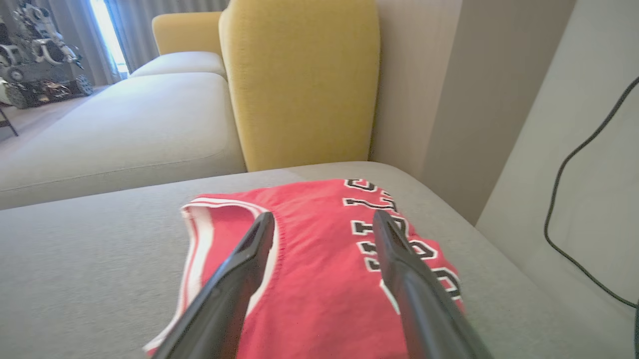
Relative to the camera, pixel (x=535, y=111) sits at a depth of 48.0 centimeters.
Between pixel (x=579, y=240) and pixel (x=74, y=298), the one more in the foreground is pixel (x=74, y=298).
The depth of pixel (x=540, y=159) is 48.4 centimeters.
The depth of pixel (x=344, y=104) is 52.9 centimeters.
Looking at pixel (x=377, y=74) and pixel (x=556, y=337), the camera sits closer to pixel (x=556, y=337).
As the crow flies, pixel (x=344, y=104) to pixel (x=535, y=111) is 38.6 centimeters.
